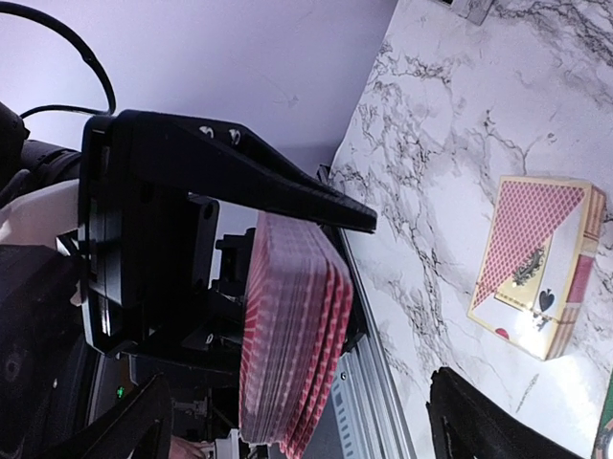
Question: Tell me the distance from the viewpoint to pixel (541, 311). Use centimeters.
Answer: 13.1 cm

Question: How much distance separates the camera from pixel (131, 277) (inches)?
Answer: 4.2 in

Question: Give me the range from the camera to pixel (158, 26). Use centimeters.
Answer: 37.5 cm

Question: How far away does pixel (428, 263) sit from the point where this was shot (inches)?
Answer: 10.3 in

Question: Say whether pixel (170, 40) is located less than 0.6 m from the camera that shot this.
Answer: yes

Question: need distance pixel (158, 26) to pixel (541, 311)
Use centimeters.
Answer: 51.5 cm

